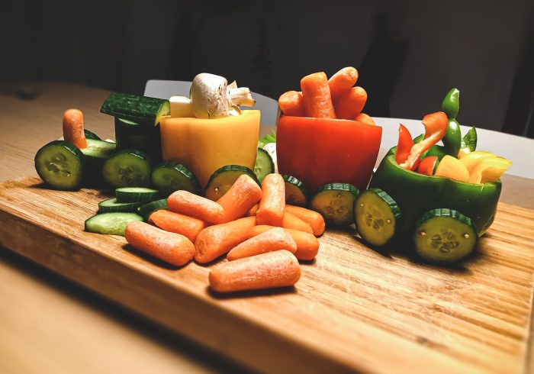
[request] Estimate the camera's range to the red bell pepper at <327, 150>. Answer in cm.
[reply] 48.9
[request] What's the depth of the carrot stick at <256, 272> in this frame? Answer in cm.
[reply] 37.7
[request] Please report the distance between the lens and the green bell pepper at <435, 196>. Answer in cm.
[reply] 43.8
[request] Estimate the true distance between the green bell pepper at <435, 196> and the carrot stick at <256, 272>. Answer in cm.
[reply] 14.2
